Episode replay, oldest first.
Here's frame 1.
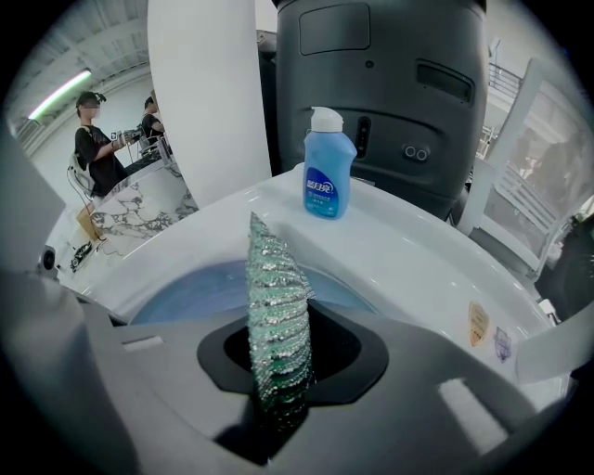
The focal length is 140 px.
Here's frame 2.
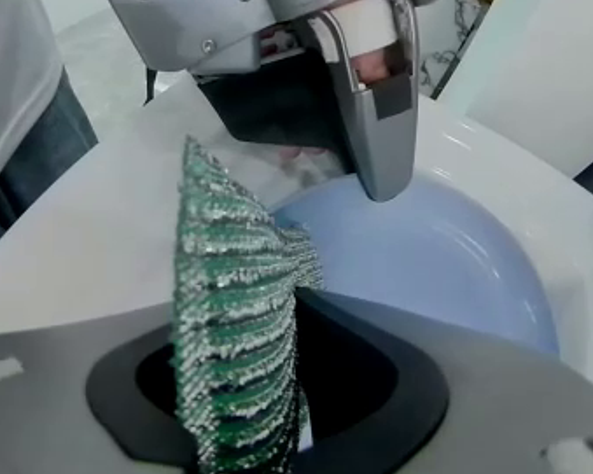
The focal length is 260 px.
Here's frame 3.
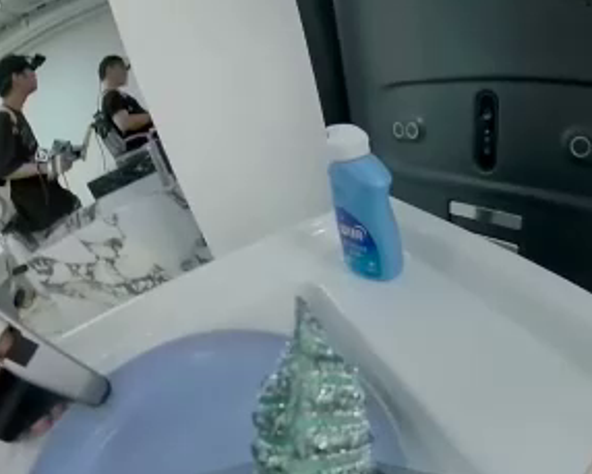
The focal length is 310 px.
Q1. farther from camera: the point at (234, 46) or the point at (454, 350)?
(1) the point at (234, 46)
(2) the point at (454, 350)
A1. (1)

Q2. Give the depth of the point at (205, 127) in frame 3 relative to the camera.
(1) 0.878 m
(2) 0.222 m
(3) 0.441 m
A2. (3)

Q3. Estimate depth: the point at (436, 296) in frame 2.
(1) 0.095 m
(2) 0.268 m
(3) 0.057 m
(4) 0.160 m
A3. (4)

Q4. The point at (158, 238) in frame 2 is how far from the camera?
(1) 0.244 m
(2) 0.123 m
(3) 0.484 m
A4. (2)

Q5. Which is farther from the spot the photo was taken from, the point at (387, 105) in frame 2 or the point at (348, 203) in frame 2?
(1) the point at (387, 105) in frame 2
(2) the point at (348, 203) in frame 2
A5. (2)

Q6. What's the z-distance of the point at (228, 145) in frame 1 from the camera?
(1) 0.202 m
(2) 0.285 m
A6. (2)

